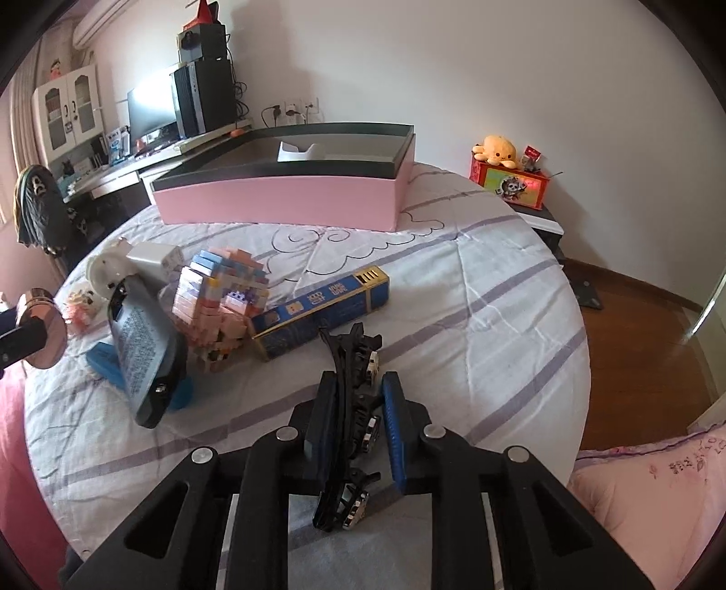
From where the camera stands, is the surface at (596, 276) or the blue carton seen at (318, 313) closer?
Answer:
When the surface at (596, 276) and the blue carton seen at (318, 313) are compared by distance to the camera, the closer is the blue carton seen at (318, 313).
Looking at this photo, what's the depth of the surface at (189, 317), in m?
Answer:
In this image, the depth of the surface at (189, 317) is roughly 0.105 meters.
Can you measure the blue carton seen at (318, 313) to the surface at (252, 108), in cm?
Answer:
The 3D distance between the blue carton seen at (318, 313) and the surface at (252, 108) comes to 149.2 centimeters.
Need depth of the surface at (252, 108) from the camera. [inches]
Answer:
The z-distance from the camera to the surface at (252, 108) is 42.6 inches.
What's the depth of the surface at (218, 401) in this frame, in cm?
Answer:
From the viewpoint of this photo, the surface at (218, 401) is 11.9 centimeters away.
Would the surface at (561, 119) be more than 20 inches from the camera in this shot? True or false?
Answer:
True
